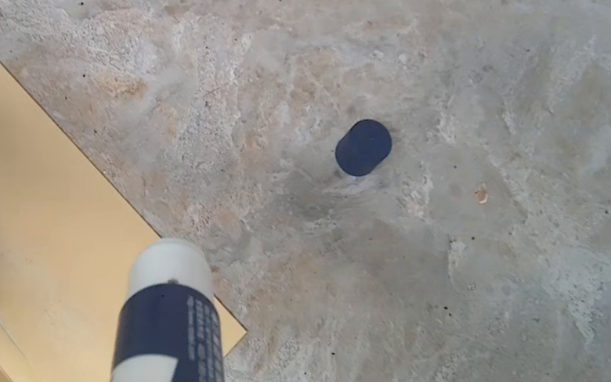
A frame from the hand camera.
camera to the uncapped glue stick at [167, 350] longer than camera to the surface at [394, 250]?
nope
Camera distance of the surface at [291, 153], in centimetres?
33.3 cm
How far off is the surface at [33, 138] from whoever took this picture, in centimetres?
29.1 cm
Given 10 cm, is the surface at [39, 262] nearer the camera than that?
nope
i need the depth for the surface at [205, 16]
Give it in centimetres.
34.3 cm
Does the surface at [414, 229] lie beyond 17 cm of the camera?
yep
